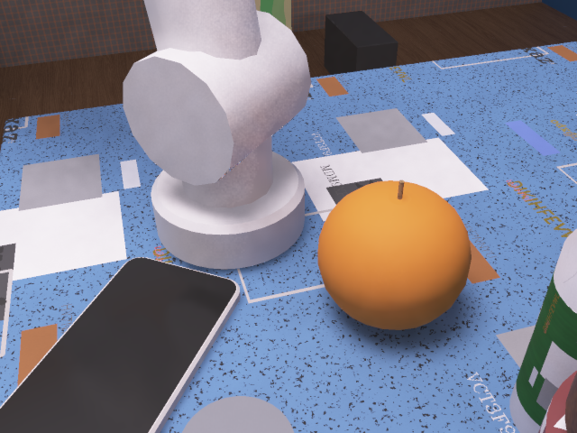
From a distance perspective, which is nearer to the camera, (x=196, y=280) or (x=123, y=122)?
(x=196, y=280)

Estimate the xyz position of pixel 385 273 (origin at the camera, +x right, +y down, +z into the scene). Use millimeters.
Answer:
(46, 27, 289)

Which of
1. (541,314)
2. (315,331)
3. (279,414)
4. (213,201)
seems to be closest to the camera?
(279,414)

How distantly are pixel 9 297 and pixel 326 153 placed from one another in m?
0.249

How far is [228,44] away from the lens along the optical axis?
0.311 metres

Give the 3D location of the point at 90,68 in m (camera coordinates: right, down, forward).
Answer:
(-0.907, -0.680, 2.787)

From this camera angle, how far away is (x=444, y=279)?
293 millimetres

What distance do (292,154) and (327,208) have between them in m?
0.075

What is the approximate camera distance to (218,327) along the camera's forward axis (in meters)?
0.328

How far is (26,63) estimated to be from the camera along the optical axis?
9.267 feet

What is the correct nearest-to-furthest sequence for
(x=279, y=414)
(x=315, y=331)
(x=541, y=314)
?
1. (x=279, y=414)
2. (x=541, y=314)
3. (x=315, y=331)

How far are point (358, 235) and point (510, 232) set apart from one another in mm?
152

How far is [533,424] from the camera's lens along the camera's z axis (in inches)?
10.73

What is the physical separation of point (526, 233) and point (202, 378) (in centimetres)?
23.0

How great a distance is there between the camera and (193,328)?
32.5 centimetres

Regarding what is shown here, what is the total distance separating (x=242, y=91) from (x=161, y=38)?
5.0 centimetres

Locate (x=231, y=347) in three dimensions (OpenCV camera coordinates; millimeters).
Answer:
(-31, 70, 325)

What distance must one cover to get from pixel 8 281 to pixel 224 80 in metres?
0.185

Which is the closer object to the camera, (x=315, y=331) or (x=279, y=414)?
(x=279, y=414)

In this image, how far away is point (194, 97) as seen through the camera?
30.6 cm

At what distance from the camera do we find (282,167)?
40.0 cm

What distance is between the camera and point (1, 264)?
38.0 cm

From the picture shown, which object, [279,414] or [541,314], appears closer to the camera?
[279,414]
